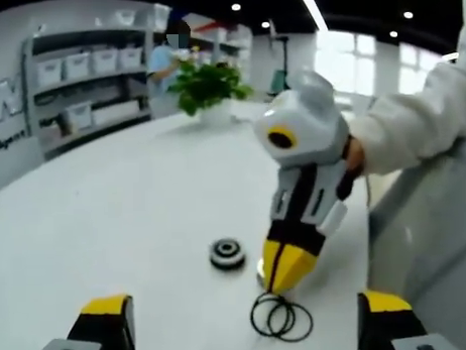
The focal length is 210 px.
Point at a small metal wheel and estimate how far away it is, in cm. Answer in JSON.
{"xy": [228, 253], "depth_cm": 23.5}
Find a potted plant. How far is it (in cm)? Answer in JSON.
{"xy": [207, 86], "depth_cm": 77.1}
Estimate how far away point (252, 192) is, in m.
0.396
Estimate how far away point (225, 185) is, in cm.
42.3
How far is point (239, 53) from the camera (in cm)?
368.0
